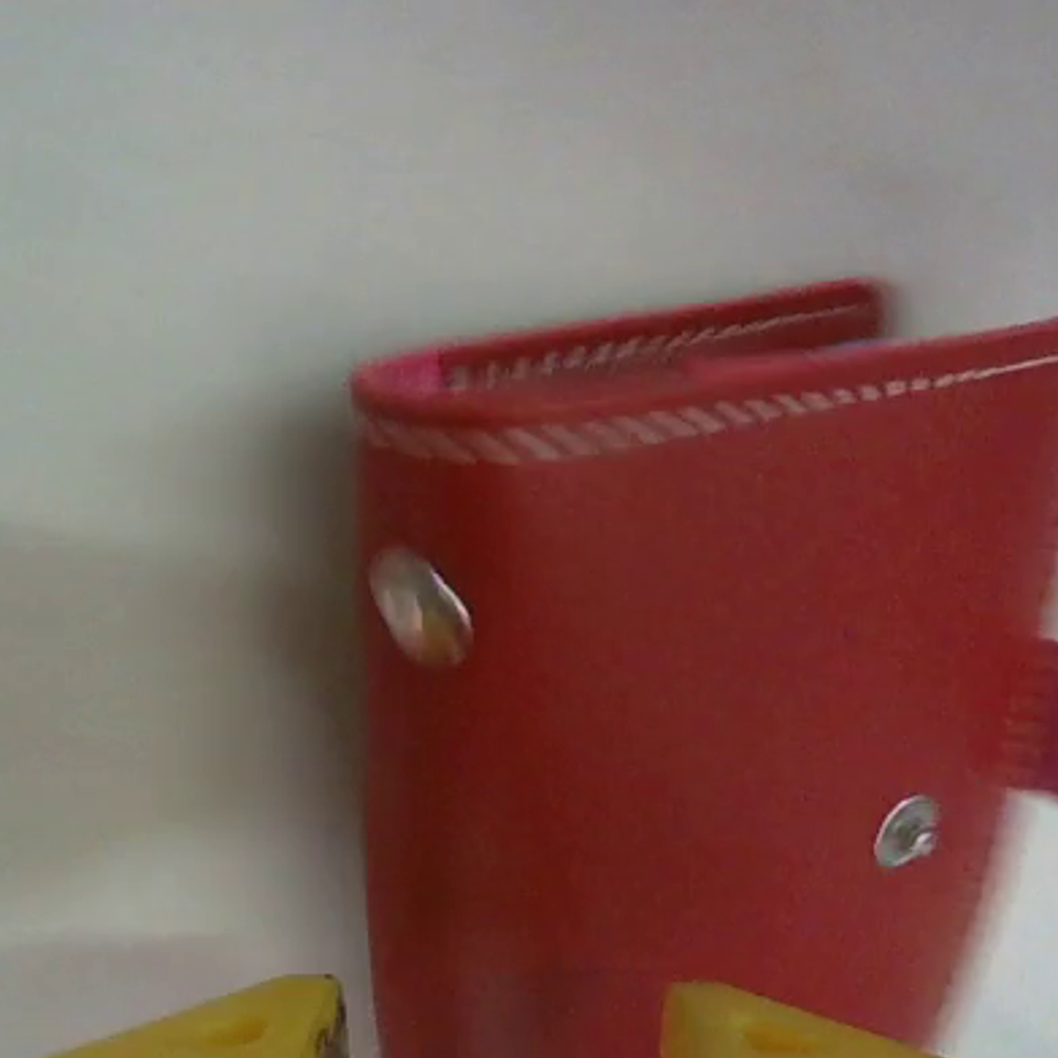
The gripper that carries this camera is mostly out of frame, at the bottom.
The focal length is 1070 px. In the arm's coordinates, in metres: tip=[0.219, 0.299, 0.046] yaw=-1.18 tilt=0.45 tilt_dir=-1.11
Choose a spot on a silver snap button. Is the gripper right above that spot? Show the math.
Silver snap button: pixel (428, 621)
Going straight down, the gripper lands at: (467, 967)
Offset right in the image: about -0.002 m
Offset up in the image: about 0.035 m
Image right, in the arm's axes = (cos(yaw), sin(yaw)) = (cos(-1.18), sin(-1.18)) = (0.381, -0.925)
Image up, in the arm's axes = (-sin(yaw), cos(yaw)) = (0.925, 0.381)
Move = offset right * image right + offset up * image up = -0.002 * (0.381, -0.925) + 0.035 * (0.925, 0.381) = (0.032, 0.015) m
Goal = tip + move = (0.219, 0.299) + (0.032, 0.015) = (0.251, 0.314) m
Length of the move = sqrt(0.032^2 + 0.015^2) = 0.035 m
Lined up (within 0.02 m)? 0.035 >= 0.02, so no
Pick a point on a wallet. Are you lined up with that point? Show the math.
Wallet: pixel (718, 683)
Going straight down, the gripper lands at: (467, 967)
Offset right in the image: about 0.026 m
Offset up in the image: about 0.025 m
Image right, in the arm's axes = (cos(yaw), sin(yaw)) = (cos(-1.18), sin(-1.18)) = (0.381, -0.925)
Image up, in the arm's axes = (-sin(yaw), cos(yaw)) = (0.925, 0.381)
Move = offset right * image right + offset up * image up = 0.026 * (0.381, -0.925) + 0.025 * (0.925, 0.381) = (0.033, -0.015) m
Goal = tip + move = (0.219, 0.299) + (0.033, -0.015) = (0.252, 0.284) m
Length of the move = sqrt(0.033^2 + (-0.015)^2) = 0.036 m
Lined up (within 0.02 m)? 0.036 >= 0.02, so no
